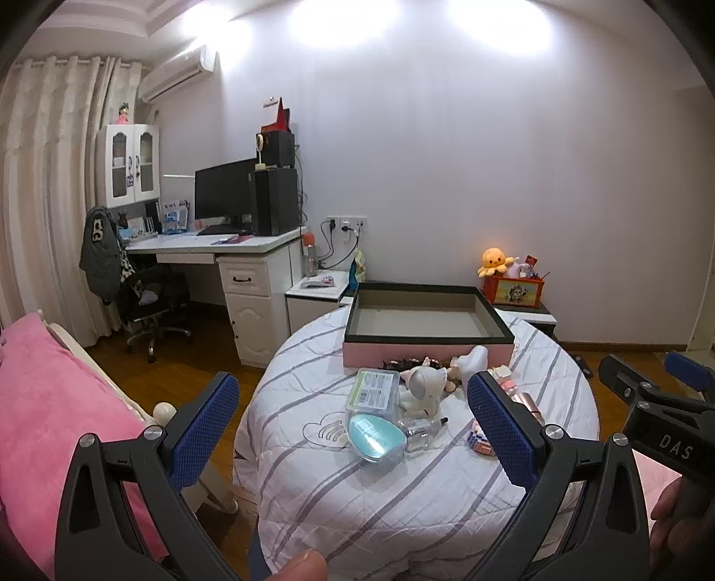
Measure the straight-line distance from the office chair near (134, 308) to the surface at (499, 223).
2.32 m
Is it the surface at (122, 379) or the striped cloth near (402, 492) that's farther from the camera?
the surface at (122, 379)
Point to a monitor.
(224, 197)
